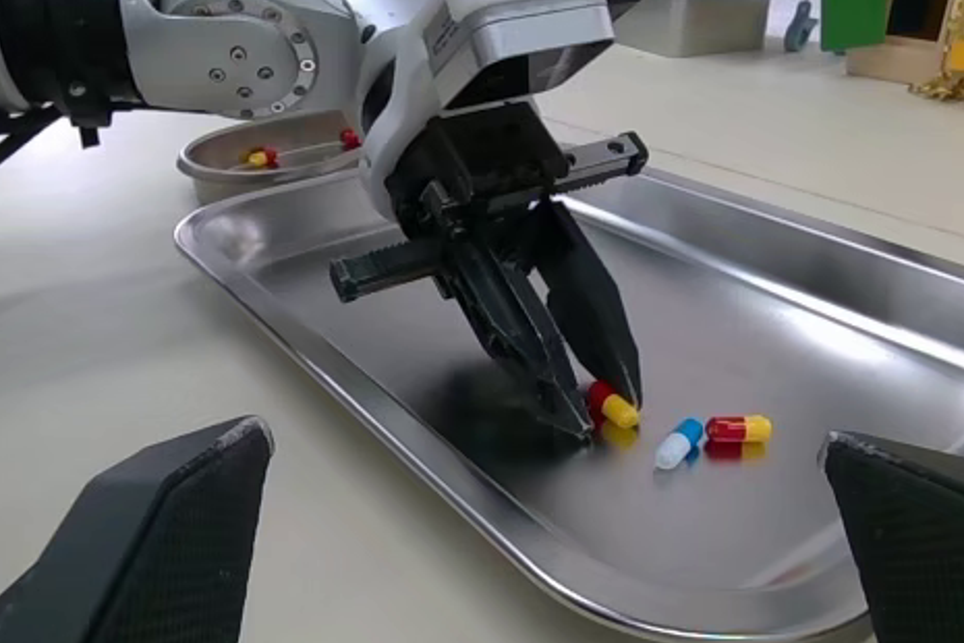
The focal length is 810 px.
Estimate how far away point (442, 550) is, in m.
0.214
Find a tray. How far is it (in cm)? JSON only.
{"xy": [821, 328], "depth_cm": 30.1}
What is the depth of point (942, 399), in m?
0.260
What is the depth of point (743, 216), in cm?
34.0
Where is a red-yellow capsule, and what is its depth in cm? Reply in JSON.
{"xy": [724, 428], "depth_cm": 23.7}
